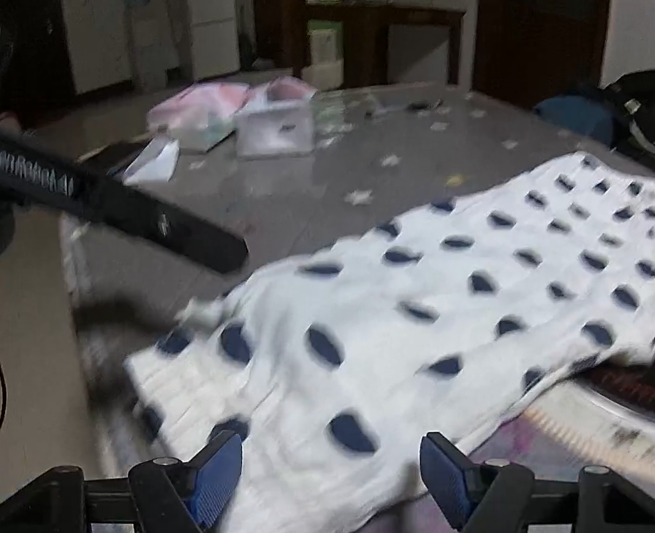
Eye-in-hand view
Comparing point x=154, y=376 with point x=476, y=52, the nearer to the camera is point x=154, y=376.
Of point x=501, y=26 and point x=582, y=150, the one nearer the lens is point x=582, y=150.
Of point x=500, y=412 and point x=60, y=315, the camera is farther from point x=60, y=315.
